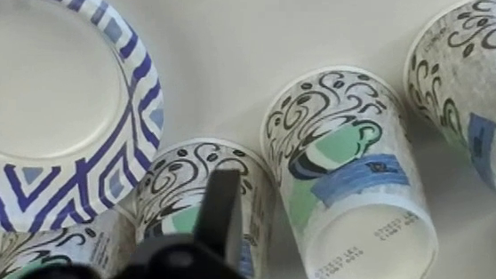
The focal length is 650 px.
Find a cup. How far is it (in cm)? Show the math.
Location: (334, 140)
Opposite edges: (286, 210), (414, 163)
Apparent size = sqrt((414 - 286)^2 + (210 - 163)^2) = 136 px
Physical size: about 6.5 cm
Depth = focal length * physical size / apparent size = 650 * 6.5 / 136 = 31.1 cm
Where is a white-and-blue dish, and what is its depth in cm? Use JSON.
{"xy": [3, 93], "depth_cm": 35.6}
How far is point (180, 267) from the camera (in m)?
0.112
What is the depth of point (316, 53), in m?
0.366
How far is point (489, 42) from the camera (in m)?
0.320
